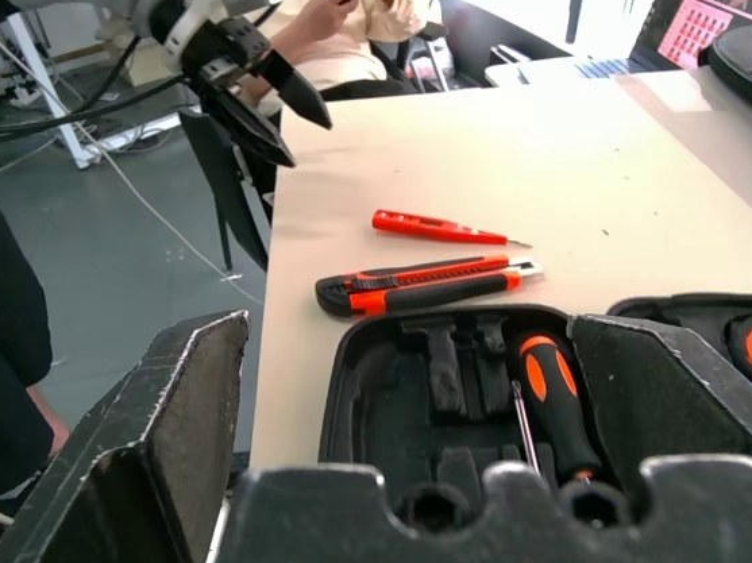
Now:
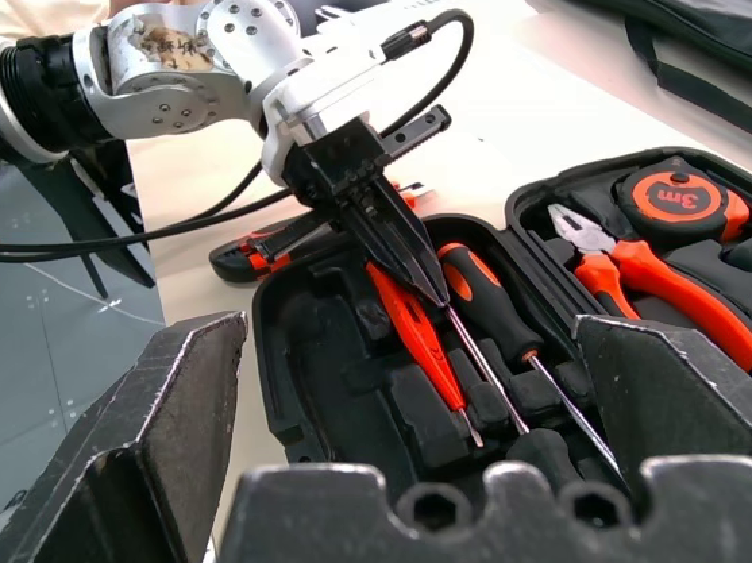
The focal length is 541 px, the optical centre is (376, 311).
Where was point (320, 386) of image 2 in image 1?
[377, 438]
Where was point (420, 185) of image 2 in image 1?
[530, 266]
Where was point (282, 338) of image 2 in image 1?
[356, 383]
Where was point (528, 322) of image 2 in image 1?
[592, 439]
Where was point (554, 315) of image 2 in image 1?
hidden
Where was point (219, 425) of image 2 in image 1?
on the gripper
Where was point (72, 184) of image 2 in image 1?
[228, 167]
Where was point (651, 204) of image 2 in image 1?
out of view
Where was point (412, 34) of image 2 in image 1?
moved
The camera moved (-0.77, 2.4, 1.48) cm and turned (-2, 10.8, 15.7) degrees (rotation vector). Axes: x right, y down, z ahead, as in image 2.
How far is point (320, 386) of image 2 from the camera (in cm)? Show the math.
In image 1: (377, 438)
Lens distortion: small
Without the rotation = (377, 438) rotated by (2, -10.8, -15.7) degrees = (308, 429)
Disparity in y = 429 − 386 = 43 px
Pixels from centre = 429 − 311 = 118 px
Depth = (focal length × move down − pixels from centre × move ahead) / disparity = (541 × 2.4 − 118 × 1.48) / 43 = (1298.4 − 174.64) / 43 = 1123.76 / 43 = 26.1 cm
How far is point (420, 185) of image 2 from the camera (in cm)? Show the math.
In image 1: (530, 266)
Lens distortion: small
Without the rotation = (530, 266) rotated by (2, -10.8, -15.7) degrees = (406, 224)
Disparity in y = 224 − 185 = 39 px
Pixels from centre = 224 − 311 = -87 px
Depth = (focal length × move down − pixels from centre × move ahead) / disparity = (541 × 2.4 − (-87) × 1.48) / 39 = (1298.4 − (-128.76)) / 39 = 1427.16 / 39 = 36.6 cm
